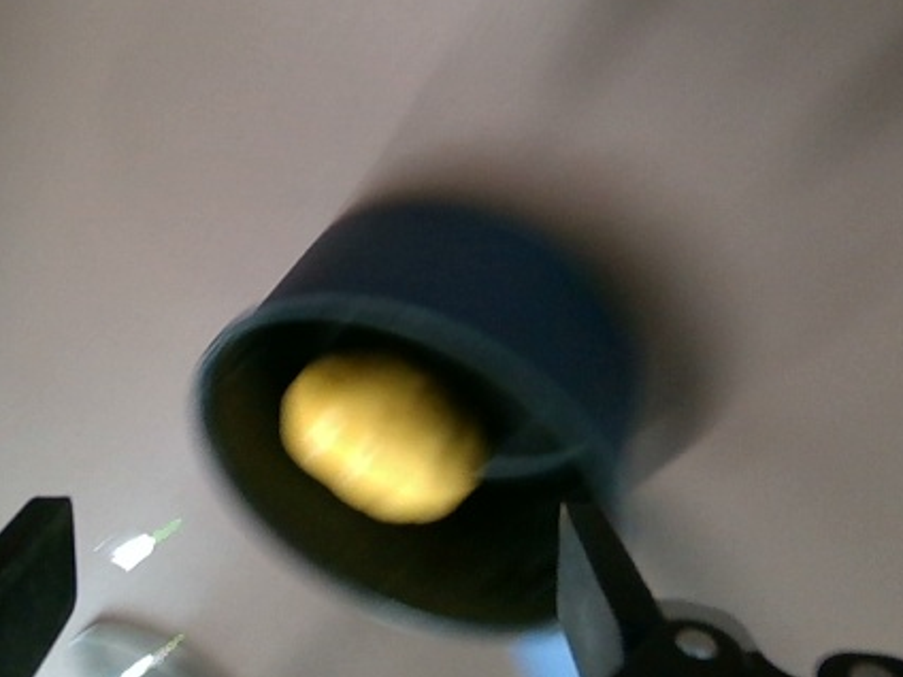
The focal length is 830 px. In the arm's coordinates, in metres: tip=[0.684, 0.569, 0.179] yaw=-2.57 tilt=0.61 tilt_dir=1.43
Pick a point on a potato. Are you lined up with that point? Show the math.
Potato: pixel (369, 422)
Spot straight below the gripper: (544, 141)
Offset right in the image ~ -0.048 m
Offset up in the image ~ -0.113 m
Image right, in the arm's axes = (cos(yaw), sin(yaw)) = (cos(-2.57), sin(-2.57)) = (-0.841, -0.541)
Image up, in the arm's axes = (-sin(yaw), cos(yaw)) = (0.541, -0.841)
Move = offset right * image right + offset up * image up = -0.048 * (-0.841, -0.541) + (-0.113) * (0.541, -0.841) = (-0.021, 0.121) m
New position = tip + move = (0.684, 0.569) + (-0.021, 0.121) = (0.663, 0.690) m
Distance to move = sqrt((-0.021)**2 + 0.121**2) = 0.123 m
Lined up (within 0.02 m)? 0.123 >= 0.02, so no
